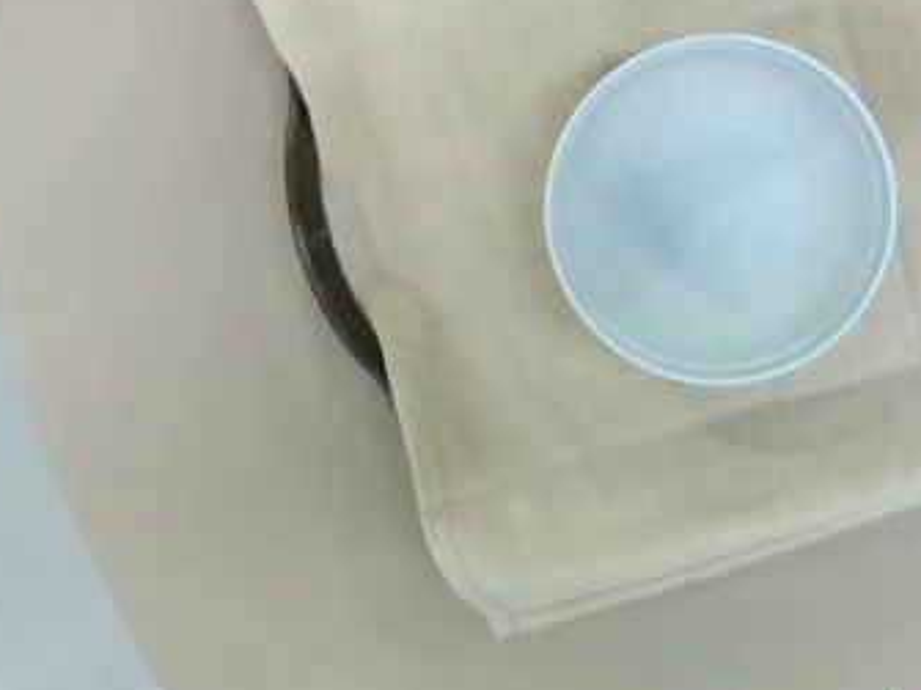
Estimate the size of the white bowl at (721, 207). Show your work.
Actual size ≈ 12.3 cm
Edges: (721, 34), (721, 386)
Size in the image = 386 - 34 = 352 px
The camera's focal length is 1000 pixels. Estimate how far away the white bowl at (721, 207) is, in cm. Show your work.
Depth = focal length · actual size / size in the image = 1000 · 12.3 / 352 = 34.9 cm
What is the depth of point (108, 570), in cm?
37.7
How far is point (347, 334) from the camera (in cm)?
36.2
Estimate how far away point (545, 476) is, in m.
0.38
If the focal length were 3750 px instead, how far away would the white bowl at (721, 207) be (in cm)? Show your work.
Depth = focal length · actual size / size in the image = 3750 · 12.3 / 352 = 131.0 cm
